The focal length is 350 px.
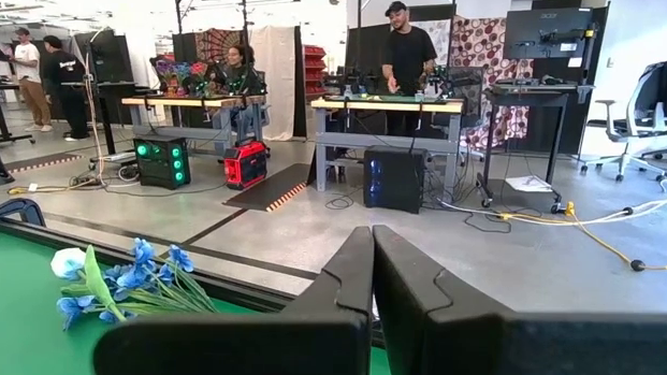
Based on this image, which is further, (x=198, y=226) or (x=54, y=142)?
(x=54, y=142)

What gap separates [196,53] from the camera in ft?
15.493

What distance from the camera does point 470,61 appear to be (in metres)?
4.260

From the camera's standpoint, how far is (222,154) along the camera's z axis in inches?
131.38

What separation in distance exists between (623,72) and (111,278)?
4603mm

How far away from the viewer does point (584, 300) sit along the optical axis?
1.712 meters

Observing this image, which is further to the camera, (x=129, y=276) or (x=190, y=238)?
(x=190, y=238)

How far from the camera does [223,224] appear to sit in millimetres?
2569

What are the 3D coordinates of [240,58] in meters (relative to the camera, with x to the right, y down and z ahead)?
(-0.906, -1.250, 3.362)

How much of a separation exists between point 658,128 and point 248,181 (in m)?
4.104

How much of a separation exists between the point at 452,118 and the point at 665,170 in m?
2.549

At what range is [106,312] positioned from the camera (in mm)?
352

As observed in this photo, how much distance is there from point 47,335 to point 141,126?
372.0 centimetres

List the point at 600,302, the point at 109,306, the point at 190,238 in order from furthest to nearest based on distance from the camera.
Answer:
the point at 190,238 → the point at 600,302 → the point at 109,306

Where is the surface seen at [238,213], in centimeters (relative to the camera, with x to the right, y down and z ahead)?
(-74.9, 20.4, 276.1)

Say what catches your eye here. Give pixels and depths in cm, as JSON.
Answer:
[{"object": "white bud", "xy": [68, 262], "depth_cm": 40.3}]

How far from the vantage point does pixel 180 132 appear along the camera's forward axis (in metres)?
3.371

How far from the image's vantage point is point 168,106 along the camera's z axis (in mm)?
3487
